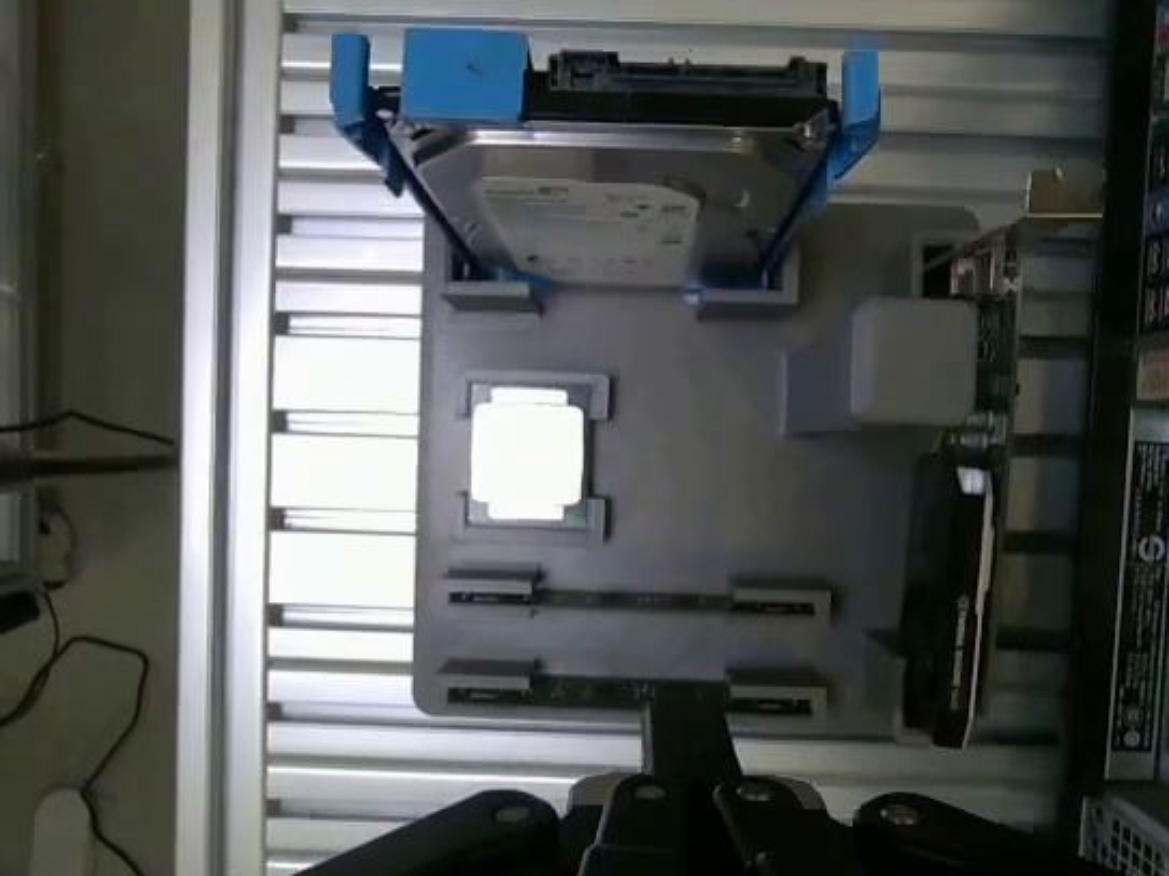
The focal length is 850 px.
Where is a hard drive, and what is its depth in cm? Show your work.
Location: (593, 168)
Endpoints: (364, 151), (837, 178)
Apparent span = sqrt((837 - 364)**2 + (178 - 151)**2) = 474 px
Actual span ~ 11.2 cm
Distance from the camera = focal length * actual span / apparent span = 850 * 11.2 / 474 = 20.1 cm
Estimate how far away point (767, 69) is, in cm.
18.1
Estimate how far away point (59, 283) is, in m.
1.185
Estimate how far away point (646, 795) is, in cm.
10.8
